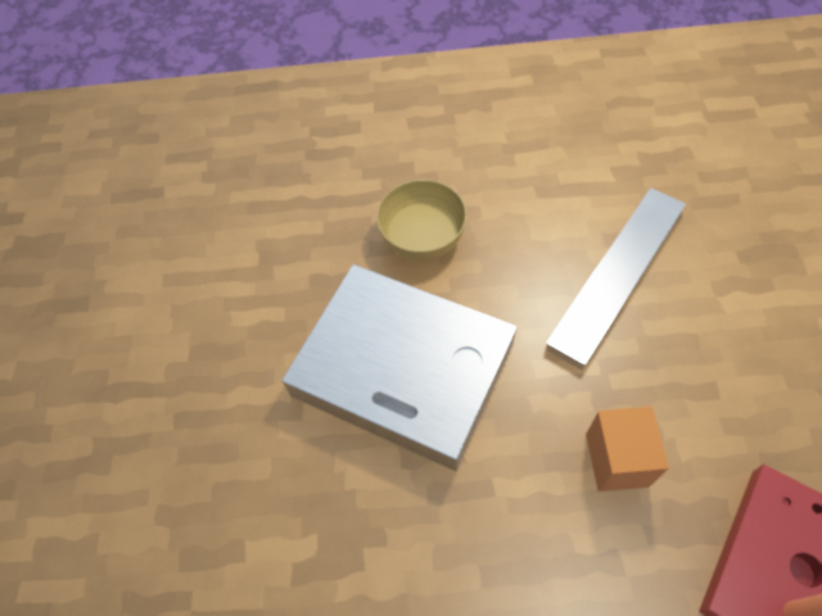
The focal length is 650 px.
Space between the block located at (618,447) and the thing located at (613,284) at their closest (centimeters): 5
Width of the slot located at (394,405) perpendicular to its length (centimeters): 1
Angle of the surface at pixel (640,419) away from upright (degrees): 90
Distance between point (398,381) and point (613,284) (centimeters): 19
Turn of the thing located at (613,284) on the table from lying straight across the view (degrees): 55
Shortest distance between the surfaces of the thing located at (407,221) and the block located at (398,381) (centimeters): 3
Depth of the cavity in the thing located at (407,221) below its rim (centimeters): 2
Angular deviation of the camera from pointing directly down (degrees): 30
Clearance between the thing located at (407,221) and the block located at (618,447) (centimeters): 18
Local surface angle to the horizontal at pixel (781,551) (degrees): 0
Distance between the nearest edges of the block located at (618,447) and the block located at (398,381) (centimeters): 7
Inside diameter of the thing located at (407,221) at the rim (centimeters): 7
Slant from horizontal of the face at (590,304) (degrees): 0
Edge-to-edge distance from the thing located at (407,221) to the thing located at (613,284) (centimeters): 11
